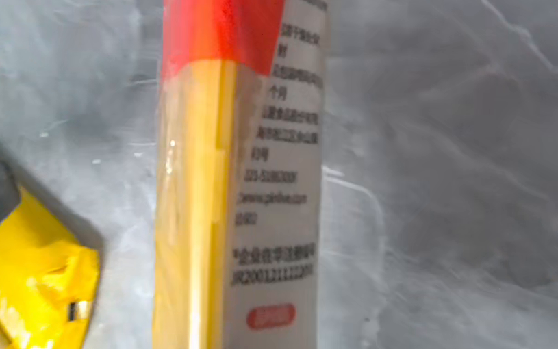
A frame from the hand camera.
Q: how far away is point x=61, y=287 from the camera in this shot
Measure in centimeters.
A: about 26.1 cm
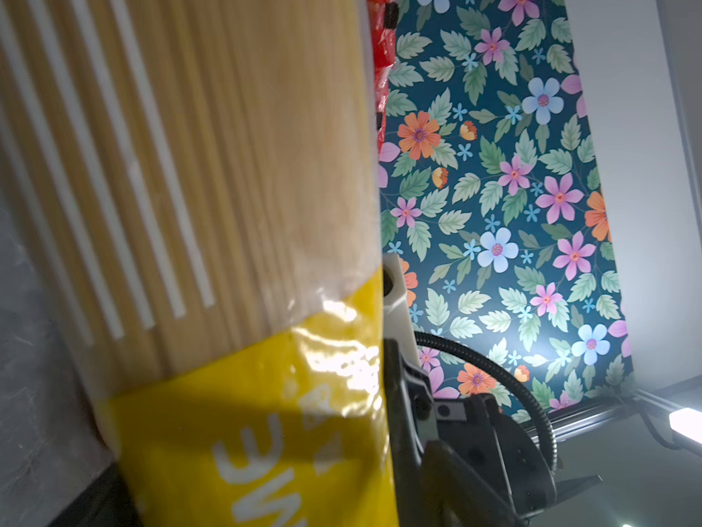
Q: how far away is point x=15, y=512 from the camera in this shot
Measure in centimeters.
A: about 18.2 cm
